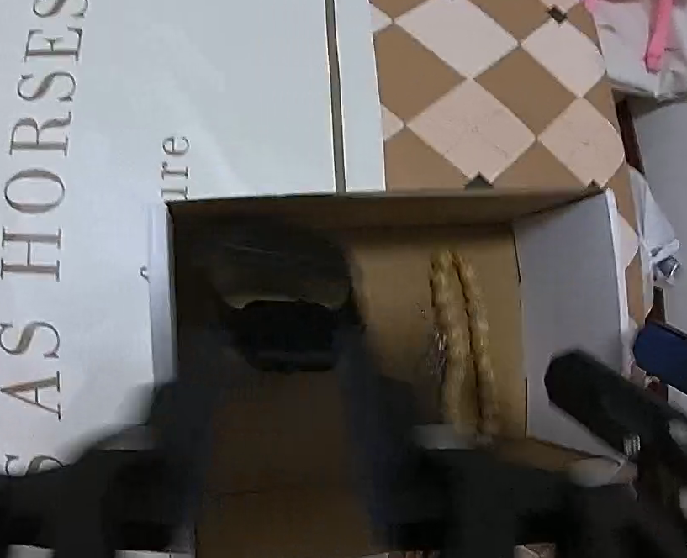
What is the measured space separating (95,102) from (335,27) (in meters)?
0.12

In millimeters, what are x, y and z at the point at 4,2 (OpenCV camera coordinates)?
(-166, -134, 187)

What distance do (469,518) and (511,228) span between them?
0.20 meters

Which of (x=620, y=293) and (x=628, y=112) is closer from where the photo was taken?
(x=620, y=293)

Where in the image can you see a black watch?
[278, 306]

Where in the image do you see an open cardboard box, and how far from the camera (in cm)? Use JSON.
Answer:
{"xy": [566, 274], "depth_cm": 22.2}

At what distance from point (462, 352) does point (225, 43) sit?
181 millimetres

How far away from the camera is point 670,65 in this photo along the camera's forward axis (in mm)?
645

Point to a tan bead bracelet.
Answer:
(459, 330)

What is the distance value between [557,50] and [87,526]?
0.33 meters

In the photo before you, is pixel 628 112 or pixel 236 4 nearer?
pixel 236 4

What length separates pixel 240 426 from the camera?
0.696ft

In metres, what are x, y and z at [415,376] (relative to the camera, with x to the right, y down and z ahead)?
(0.034, 0.046, 0.238)

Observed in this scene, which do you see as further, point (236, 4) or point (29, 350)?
point (236, 4)

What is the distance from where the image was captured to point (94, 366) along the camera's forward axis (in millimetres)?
196

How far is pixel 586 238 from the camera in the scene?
0.679 feet

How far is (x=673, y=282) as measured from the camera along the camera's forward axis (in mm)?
751

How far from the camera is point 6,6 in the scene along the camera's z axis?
0.19m

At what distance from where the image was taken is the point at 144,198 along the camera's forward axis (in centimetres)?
20.7

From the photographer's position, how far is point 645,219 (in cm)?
66.3

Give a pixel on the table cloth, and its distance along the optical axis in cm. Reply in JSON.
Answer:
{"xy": [104, 107], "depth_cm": 20.2}
